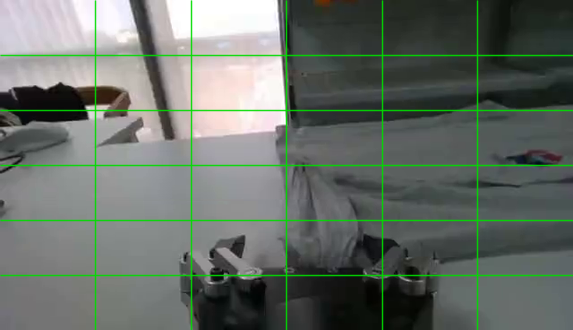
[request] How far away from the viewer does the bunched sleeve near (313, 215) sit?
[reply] ~26.2 cm
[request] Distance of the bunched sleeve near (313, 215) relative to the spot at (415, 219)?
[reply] ~8.8 cm
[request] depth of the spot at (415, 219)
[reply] ~25.4 cm
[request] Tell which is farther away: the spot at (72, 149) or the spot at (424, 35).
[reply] the spot at (424, 35)
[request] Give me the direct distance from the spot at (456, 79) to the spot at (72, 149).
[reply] ~118.0 cm
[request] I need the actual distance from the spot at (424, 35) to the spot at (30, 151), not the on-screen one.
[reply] ~143.1 cm
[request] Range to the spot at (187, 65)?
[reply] ~155.5 cm
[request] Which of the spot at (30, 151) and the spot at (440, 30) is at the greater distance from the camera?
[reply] the spot at (440, 30)
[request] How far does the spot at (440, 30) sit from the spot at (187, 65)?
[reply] ~123.0 cm
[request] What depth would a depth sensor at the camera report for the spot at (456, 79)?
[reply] ~107.6 cm
